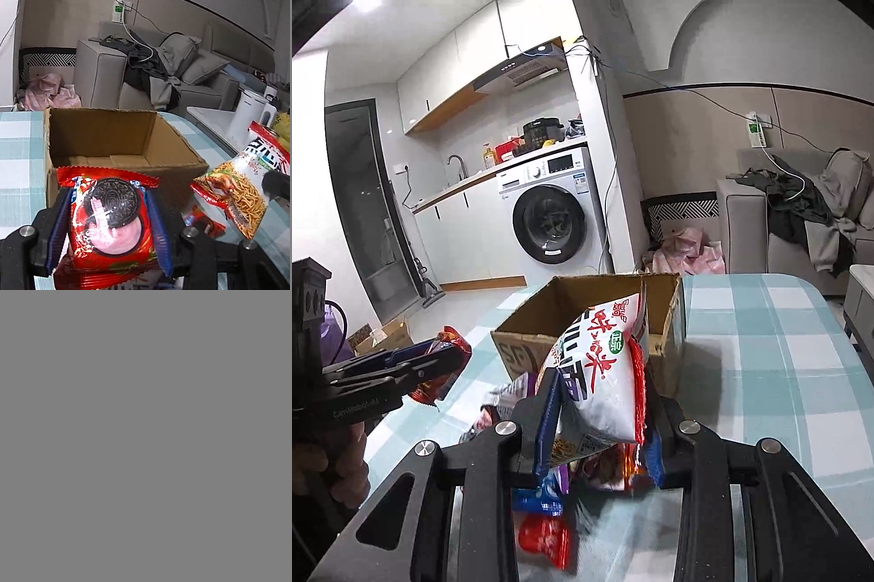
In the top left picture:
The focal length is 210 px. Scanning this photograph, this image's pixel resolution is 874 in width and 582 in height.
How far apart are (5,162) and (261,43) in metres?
3.873

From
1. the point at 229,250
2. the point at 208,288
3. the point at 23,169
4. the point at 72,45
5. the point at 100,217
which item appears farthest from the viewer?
the point at 72,45

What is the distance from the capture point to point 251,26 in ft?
8.542

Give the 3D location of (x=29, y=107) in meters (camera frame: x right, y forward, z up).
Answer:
(-0.867, 1.359, 0.289)

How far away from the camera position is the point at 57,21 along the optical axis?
5.274ft

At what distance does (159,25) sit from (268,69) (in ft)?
8.180

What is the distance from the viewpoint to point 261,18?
2.605 meters

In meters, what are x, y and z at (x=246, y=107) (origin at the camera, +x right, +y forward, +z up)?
(0.498, 0.894, 0.173)

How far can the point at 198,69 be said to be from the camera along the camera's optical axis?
6.070 feet

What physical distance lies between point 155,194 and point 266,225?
39.0 cm

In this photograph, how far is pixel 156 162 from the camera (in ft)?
1.307

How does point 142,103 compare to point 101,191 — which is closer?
point 101,191

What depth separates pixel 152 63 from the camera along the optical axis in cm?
143.7

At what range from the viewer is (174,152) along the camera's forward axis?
1.125 ft

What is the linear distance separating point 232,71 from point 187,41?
0.913 m

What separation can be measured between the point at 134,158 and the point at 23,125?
11.50 inches

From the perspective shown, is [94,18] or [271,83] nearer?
[94,18]

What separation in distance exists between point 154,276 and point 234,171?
0.130m

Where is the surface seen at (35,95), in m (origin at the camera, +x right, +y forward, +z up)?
(-0.932, 1.557, 0.429)

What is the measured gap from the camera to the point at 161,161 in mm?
379

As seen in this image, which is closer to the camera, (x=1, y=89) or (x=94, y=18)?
(x=1, y=89)

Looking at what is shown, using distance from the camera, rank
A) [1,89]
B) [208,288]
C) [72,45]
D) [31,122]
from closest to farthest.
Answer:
[208,288] < [31,122] < [1,89] < [72,45]

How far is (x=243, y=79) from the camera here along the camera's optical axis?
2228mm
